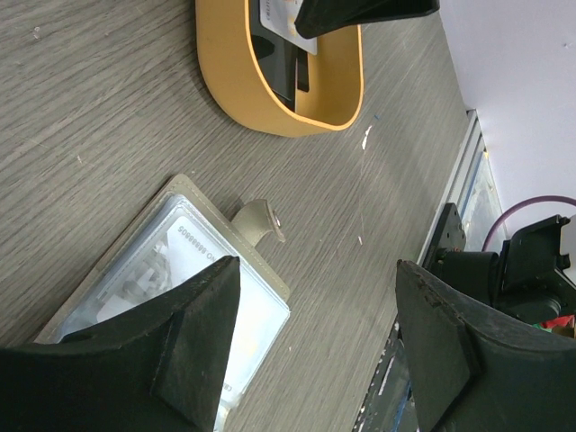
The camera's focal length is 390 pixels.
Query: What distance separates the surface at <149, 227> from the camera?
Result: approx. 0.174 metres
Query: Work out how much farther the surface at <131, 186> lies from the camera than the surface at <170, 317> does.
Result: approx. 0.089 metres
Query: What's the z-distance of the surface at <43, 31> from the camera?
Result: approx. 0.155 metres
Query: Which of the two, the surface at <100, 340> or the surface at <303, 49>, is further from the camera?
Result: the surface at <303, 49>
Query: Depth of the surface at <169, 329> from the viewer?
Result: approx. 0.083 metres
